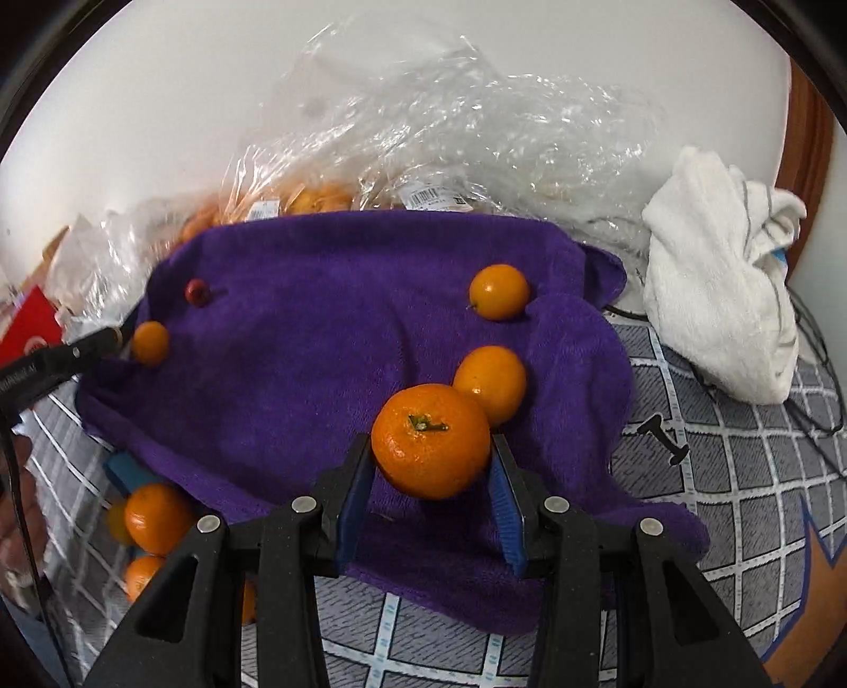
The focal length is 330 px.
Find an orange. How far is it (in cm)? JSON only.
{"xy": [430, 443], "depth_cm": 9.9}
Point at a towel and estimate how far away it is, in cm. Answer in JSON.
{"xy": [327, 314], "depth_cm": 20.1}
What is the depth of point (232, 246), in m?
0.247
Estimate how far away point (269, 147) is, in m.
0.271
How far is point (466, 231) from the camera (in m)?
0.206
